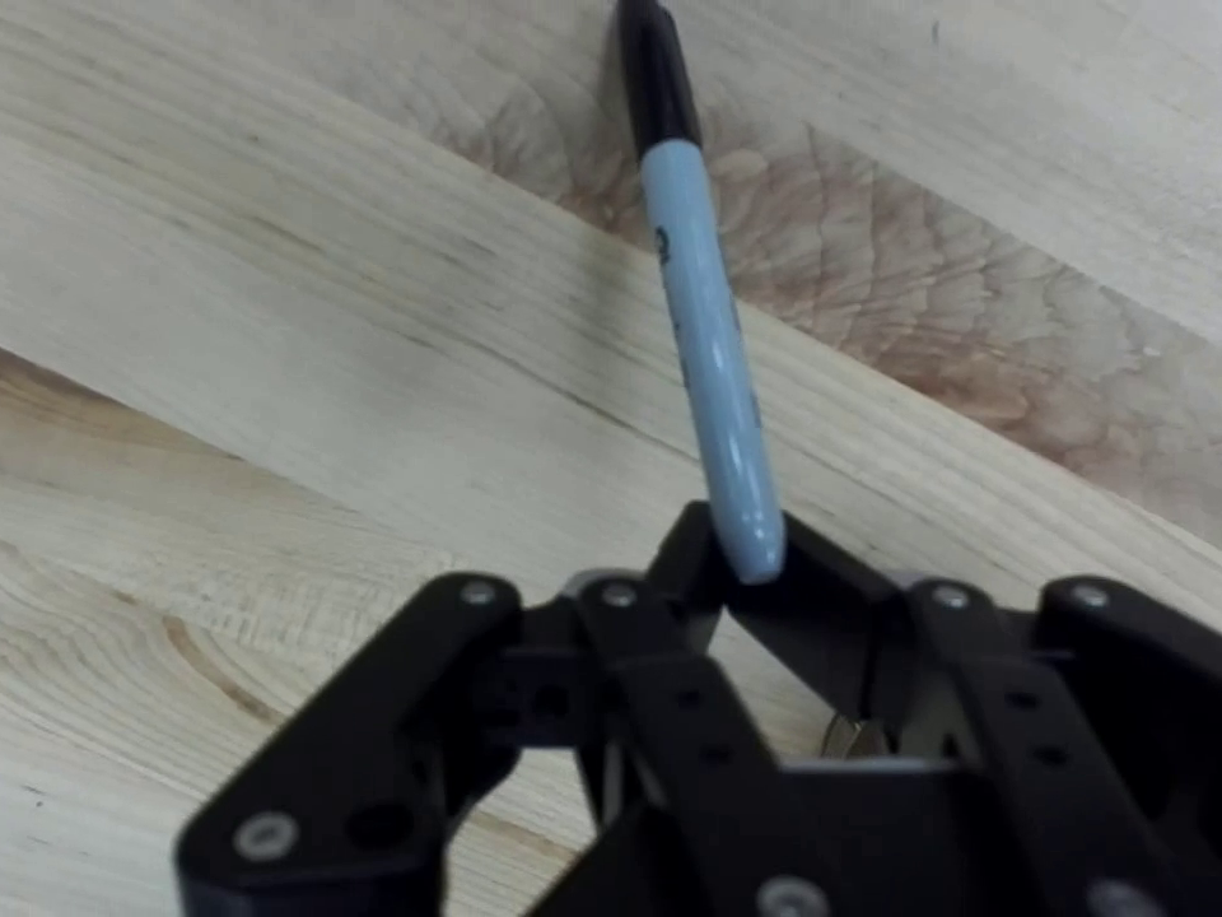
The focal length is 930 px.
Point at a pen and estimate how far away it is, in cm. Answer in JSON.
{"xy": [705, 307], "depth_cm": 15.7}
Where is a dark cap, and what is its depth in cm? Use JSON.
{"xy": [660, 83], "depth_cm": 18.2}
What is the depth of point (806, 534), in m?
0.149
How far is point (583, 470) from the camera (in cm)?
22.4
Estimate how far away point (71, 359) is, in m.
0.214
